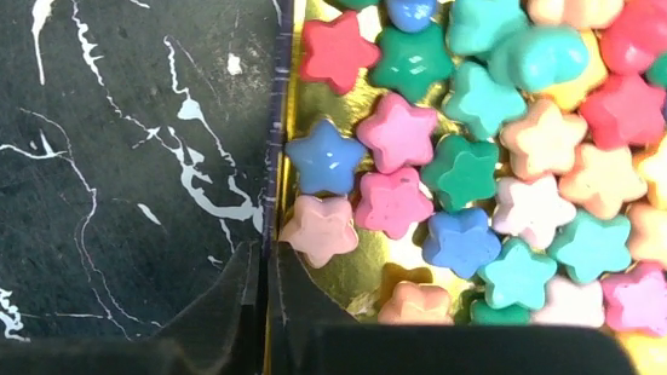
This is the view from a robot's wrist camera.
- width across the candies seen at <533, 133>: 2.3 cm
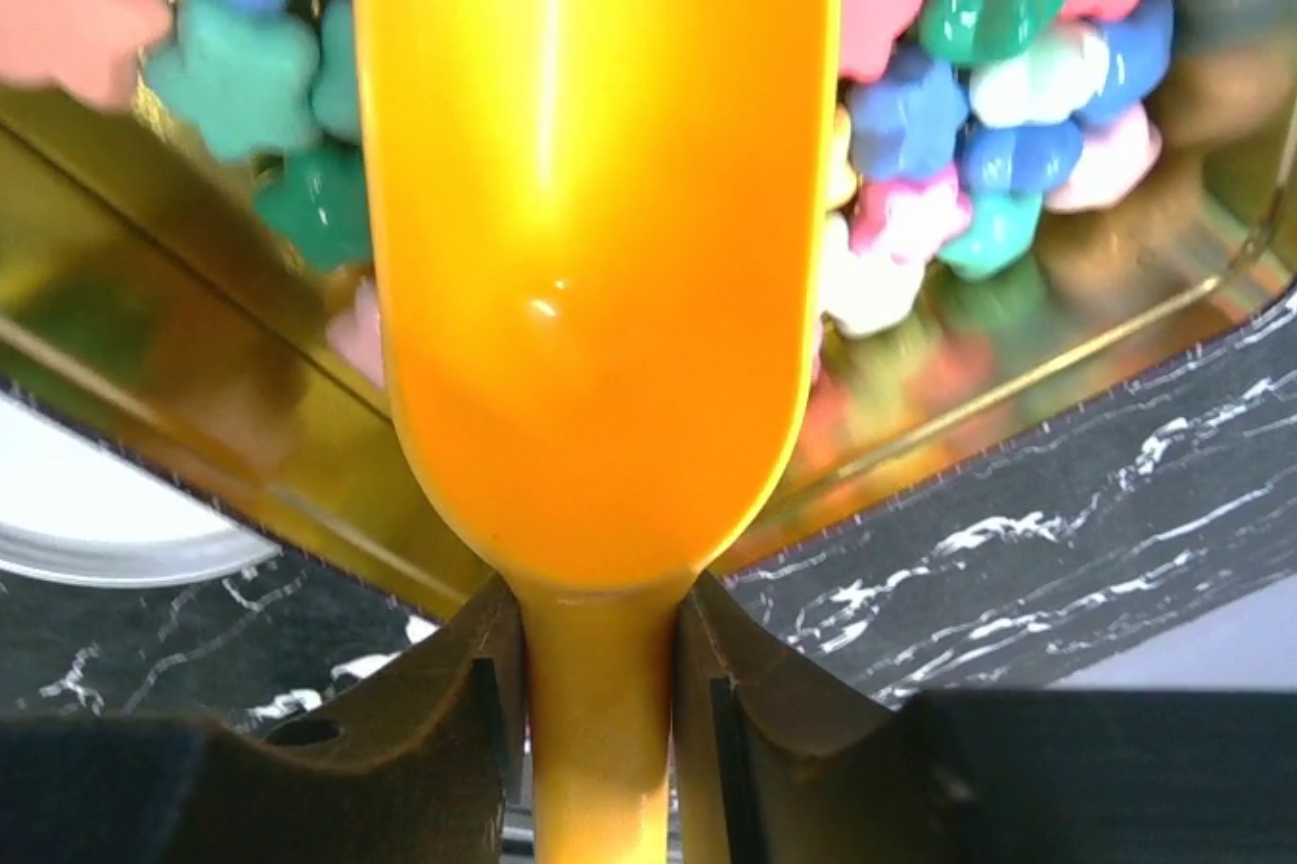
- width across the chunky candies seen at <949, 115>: 2.0 cm
